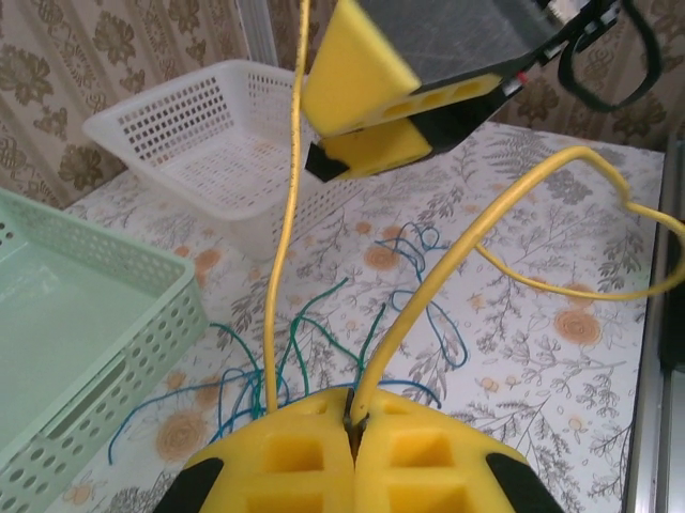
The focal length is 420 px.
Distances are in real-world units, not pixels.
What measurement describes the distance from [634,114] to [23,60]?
82.9 cm

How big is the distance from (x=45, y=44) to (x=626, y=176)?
0.773 m

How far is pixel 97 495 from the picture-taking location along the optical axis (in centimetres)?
31.2

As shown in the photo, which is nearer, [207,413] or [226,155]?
[207,413]

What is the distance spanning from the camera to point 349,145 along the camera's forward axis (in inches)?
8.42

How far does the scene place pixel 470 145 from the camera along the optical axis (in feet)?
2.015

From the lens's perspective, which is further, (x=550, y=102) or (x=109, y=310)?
(x=550, y=102)

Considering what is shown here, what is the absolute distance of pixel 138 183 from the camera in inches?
24.28

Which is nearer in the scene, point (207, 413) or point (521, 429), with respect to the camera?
point (521, 429)

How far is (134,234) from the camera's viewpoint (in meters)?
0.532

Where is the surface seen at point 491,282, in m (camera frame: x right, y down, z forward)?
(0.149, 0.026, 0.427)

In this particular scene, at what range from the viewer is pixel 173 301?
0.354 metres

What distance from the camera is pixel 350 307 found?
1.376ft

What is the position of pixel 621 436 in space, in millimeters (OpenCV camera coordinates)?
(207, 135, 311)

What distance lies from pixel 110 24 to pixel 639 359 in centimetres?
77.0

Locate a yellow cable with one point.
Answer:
(428, 289)

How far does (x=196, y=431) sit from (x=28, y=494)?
11.3 cm

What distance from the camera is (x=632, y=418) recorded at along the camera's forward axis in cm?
32.0
